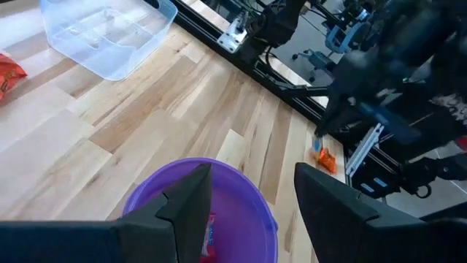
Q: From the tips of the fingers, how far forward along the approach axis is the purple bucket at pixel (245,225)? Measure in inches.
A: 5.2 in
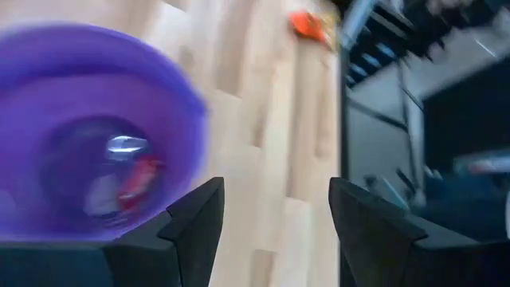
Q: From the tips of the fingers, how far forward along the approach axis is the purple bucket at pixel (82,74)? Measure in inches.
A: 4.5 in
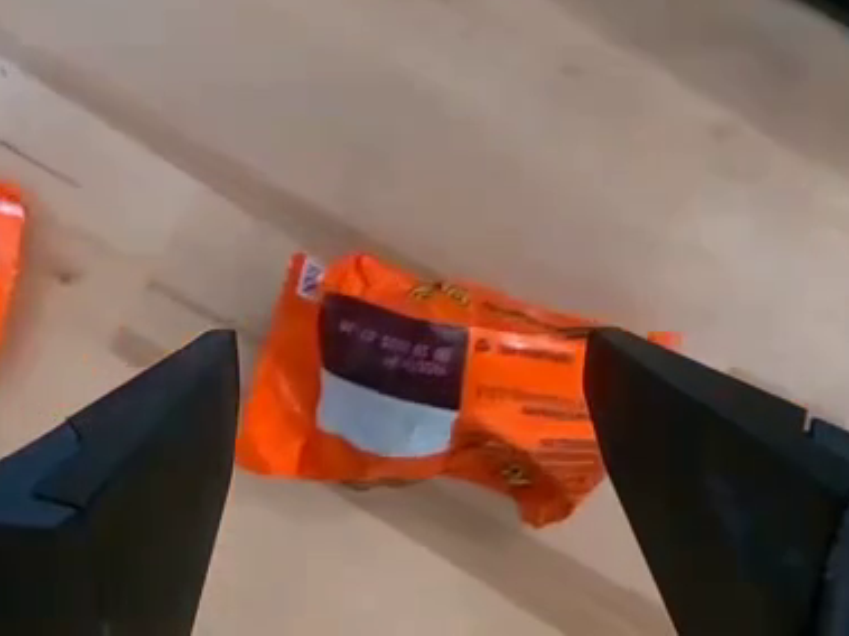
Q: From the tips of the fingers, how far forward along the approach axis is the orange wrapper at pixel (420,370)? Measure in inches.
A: 0.7 in
